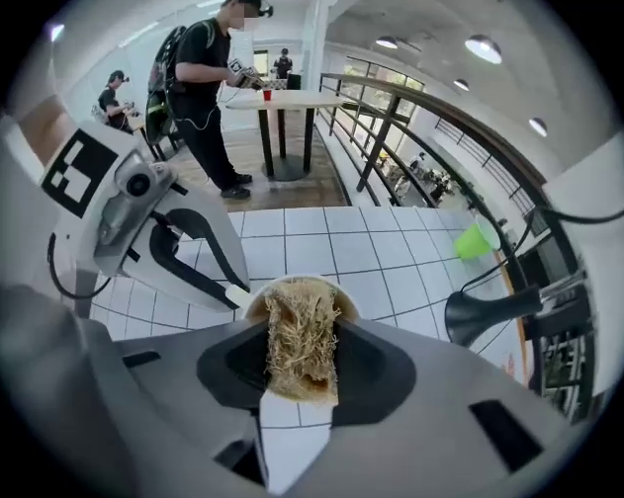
Between pixel x=250, y=164 and pixel x=195, y=290, which is further from where the shot was taken?
Answer:
That would be pixel x=250, y=164.
Is pixel x=411, y=278 at less than 10 cm from the camera? Return a boolean.
Answer:
false
Pixel x=180, y=313 is how far from the camera?
Answer:
About 15.9 cm.
As seen in the photo, which lies farther from the camera: pixel x=250, y=173 or pixel x=202, y=219?
Answer:
Pixel x=250, y=173 is further away.
So how far away from us is pixel x=298, y=137 in this picture?
Answer:
Around 202.8 cm.
Estimate the real-world distance between pixel x=195, y=290 and pixel x=202, y=219.
Answer:
Estimated: 5.9 cm.
